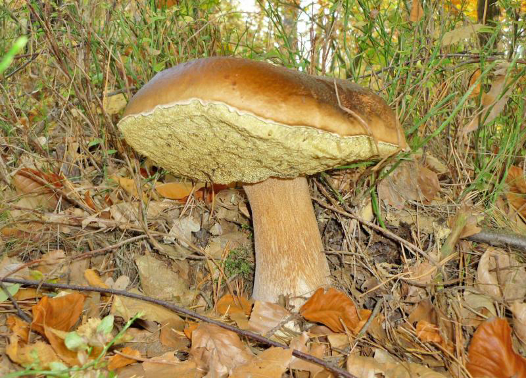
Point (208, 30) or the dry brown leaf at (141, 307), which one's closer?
dry brown leaf at (141, 307)
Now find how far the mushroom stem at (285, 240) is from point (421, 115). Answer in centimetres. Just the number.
21.4
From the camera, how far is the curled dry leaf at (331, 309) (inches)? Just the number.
16.2
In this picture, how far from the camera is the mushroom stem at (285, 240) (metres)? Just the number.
0.432
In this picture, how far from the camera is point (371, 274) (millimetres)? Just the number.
451
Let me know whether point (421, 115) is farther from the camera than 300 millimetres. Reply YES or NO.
YES
